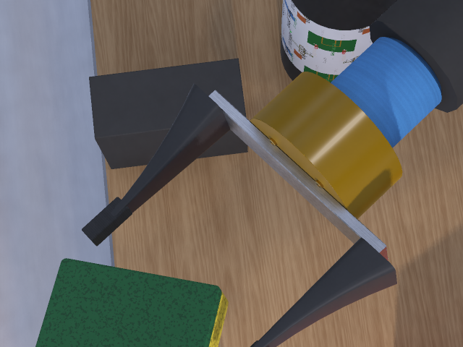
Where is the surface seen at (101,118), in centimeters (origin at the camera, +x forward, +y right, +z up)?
(81.7, -10.0, 4.2)

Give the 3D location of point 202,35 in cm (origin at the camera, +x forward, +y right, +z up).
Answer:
(93.4, -2.5, 12.1)

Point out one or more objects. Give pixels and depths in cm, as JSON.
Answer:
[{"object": "box", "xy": [154, 107], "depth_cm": 81.8}]

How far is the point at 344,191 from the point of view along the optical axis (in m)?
0.522

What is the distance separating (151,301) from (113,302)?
19mm

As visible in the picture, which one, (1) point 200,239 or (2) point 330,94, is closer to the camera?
(2) point 330,94

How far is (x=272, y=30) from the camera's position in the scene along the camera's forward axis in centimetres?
93.3

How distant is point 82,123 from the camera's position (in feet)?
4.757

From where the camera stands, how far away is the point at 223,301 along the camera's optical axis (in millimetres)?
534

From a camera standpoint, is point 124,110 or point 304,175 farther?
point 124,110

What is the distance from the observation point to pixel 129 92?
0.821 m

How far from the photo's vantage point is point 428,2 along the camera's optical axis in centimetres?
54.4

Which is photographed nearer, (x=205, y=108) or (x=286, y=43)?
(x=205, y=108)

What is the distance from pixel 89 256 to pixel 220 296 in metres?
0.851

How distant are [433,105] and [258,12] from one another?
0.406m

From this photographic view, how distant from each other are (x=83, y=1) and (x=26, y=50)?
56.9 cm

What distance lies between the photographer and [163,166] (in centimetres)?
55.8

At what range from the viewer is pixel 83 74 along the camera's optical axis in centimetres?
152.2
